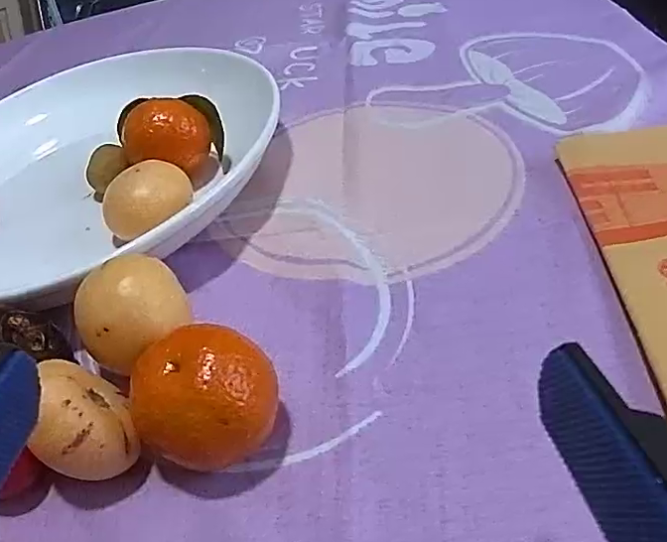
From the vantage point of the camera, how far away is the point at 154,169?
276mm

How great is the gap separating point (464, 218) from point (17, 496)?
0.729 ft

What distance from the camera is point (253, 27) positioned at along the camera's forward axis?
52.4 cm

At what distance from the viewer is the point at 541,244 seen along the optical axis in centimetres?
25.5

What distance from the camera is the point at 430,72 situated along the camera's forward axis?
1.290ft

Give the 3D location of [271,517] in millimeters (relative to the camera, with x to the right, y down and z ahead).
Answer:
(-18, 79, 183)

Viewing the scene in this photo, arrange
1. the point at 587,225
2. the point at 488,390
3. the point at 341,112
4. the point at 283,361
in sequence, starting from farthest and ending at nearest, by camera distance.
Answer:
the point at 341,112, the point at 587,225, the point at 283,361, the point at 488,390

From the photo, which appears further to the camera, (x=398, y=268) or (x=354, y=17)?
(x=354, y=17)

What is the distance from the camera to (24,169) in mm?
369

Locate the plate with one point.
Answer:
(20,283)

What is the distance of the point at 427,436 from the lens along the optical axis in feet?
0.649

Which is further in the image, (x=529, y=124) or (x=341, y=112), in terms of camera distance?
(x=341, y=112)

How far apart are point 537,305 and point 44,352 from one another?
19.2cm

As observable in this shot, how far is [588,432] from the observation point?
0.309 ft

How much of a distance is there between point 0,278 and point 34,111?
0.176 metres

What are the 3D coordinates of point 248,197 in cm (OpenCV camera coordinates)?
(-4.4, -3.8, 31.5)

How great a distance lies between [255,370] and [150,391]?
0.108 feet

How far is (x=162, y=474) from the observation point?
0.655ft
